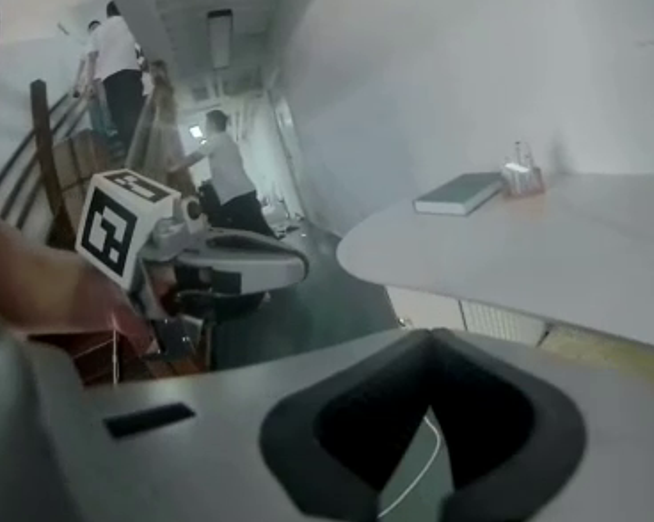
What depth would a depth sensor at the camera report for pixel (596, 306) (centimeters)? 20.1 centimetres
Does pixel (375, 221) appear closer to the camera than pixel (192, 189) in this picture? yes
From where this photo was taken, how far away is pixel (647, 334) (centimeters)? 13.9 centimetres
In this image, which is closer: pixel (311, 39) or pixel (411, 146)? pixel (411, 146)
